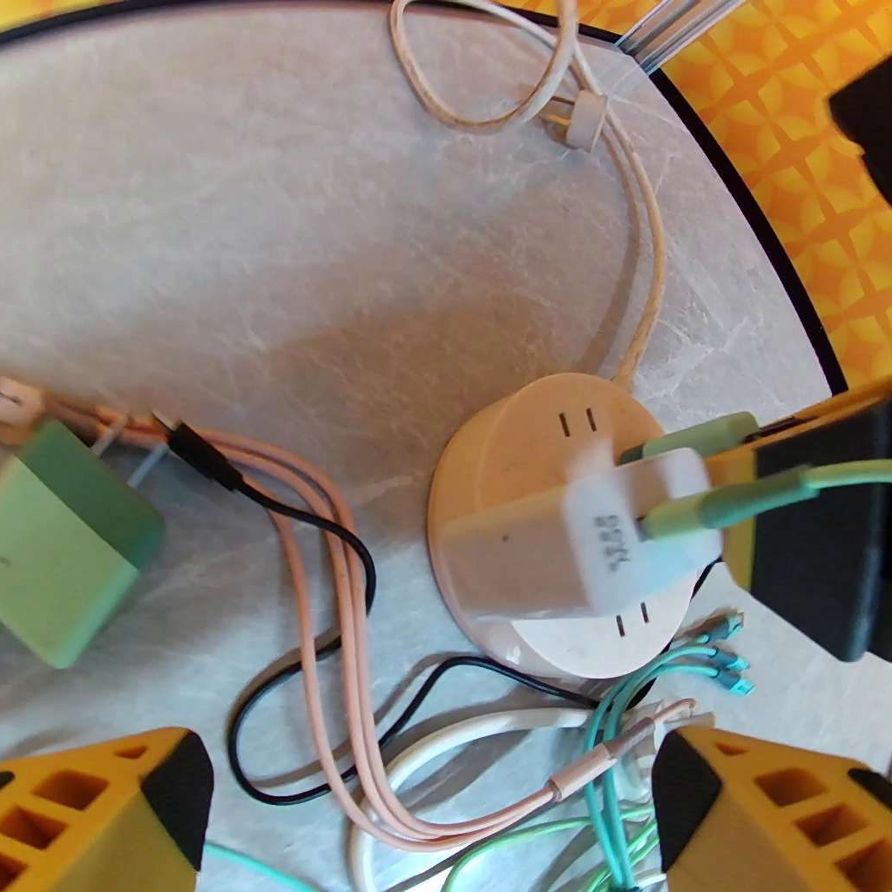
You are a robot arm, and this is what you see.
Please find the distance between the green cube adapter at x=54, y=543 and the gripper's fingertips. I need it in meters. 0.084 m.
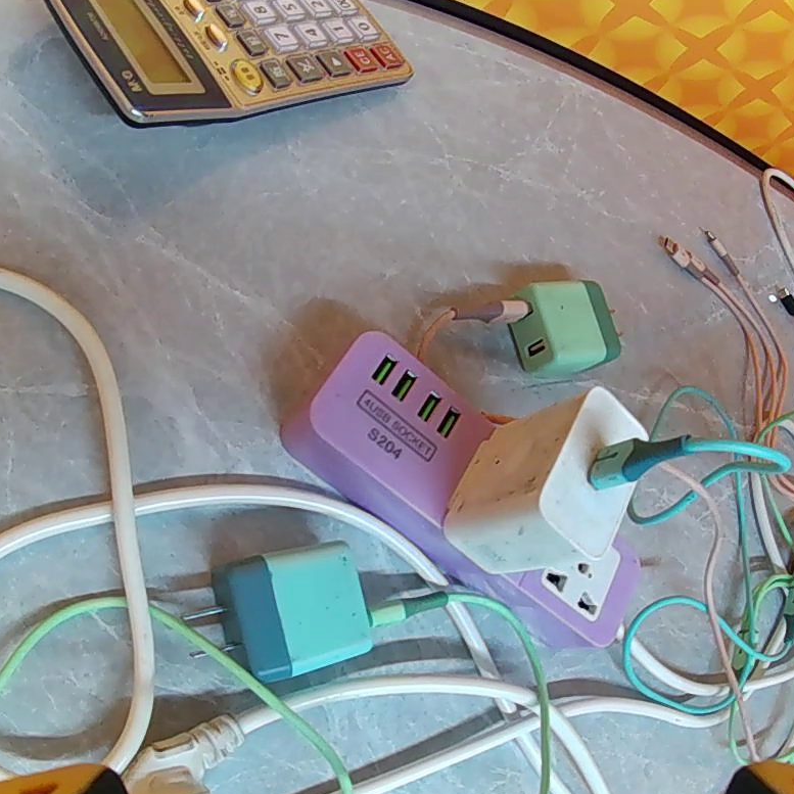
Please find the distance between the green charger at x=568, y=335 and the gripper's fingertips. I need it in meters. 0.247 m.
